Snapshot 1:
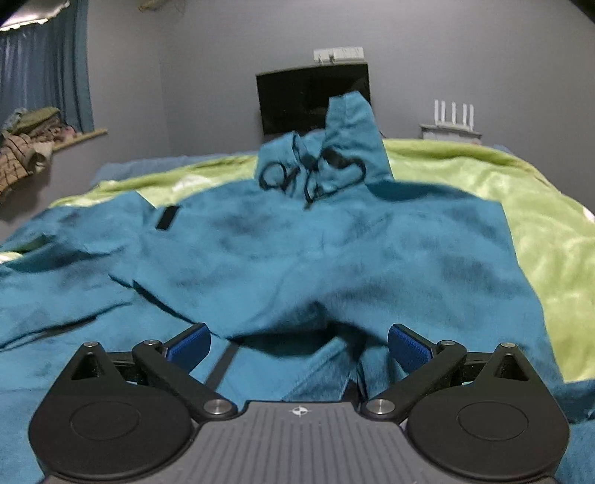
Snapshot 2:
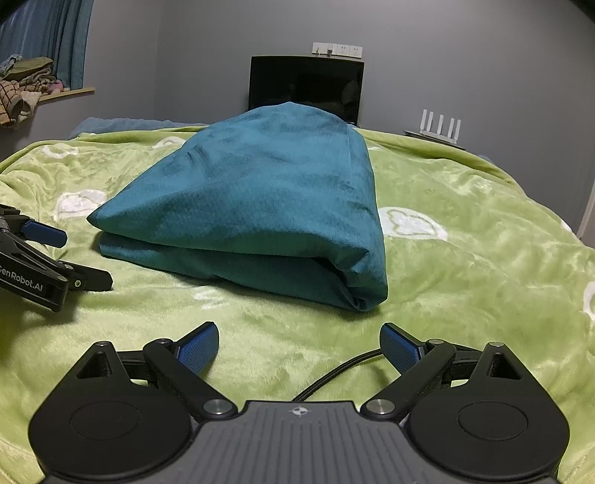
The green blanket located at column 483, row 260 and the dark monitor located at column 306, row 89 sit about 1776 millimetres from each other.
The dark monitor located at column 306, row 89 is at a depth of 1635 millimetres.
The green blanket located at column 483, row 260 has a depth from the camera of 278 millimetres.
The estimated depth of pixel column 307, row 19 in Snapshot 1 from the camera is 1507 millimetres.
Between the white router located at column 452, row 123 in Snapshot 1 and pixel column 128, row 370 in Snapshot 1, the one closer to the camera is pixel column 128, row 370 in Snapshot 1.
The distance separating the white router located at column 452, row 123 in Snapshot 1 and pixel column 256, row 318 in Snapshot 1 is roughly 1905 millimetres.
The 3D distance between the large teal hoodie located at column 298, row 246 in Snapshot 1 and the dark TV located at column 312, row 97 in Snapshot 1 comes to 1683 millimetres.
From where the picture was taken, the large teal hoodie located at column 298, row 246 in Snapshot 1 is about 384 millimetres away.
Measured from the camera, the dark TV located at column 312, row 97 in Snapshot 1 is 1676 millimetres away.
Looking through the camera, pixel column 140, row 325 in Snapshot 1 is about 259 millimetres away.
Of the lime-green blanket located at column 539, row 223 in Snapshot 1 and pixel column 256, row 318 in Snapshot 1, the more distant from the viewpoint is the lime-green blanket located at column 539, row 223 in Snapshot 1.
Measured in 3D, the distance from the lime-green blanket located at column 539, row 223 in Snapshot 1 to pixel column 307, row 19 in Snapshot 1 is 2096 millimetres.
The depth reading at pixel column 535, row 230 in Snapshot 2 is 352 millimetres.
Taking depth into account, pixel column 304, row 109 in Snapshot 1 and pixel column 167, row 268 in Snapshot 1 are 1753 millimetres apart.
